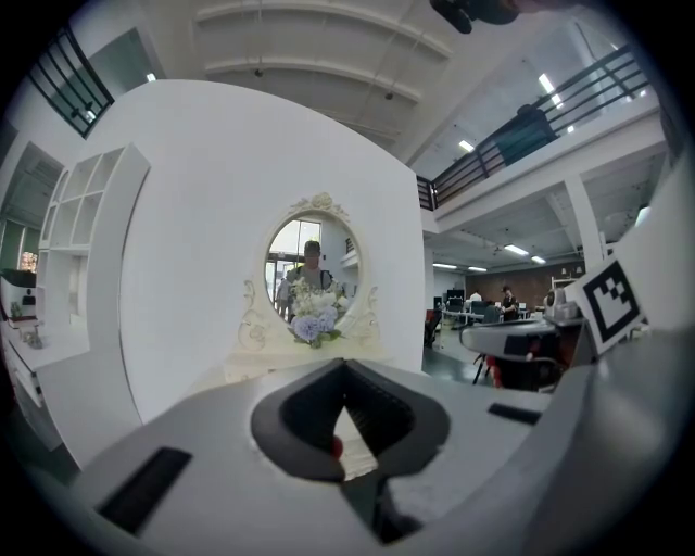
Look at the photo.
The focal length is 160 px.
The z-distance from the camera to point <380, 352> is 75.6 cm.
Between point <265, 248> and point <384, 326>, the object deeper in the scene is point <384, 326>.
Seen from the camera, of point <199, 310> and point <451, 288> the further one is point <451, 288>.
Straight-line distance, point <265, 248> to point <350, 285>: 42.3 cm.
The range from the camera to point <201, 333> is 55.1 cm.
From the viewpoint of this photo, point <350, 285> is 78.7 cm away.
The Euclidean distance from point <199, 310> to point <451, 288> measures 645.8 cm.
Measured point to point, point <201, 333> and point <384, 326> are 86.7 cm apart.
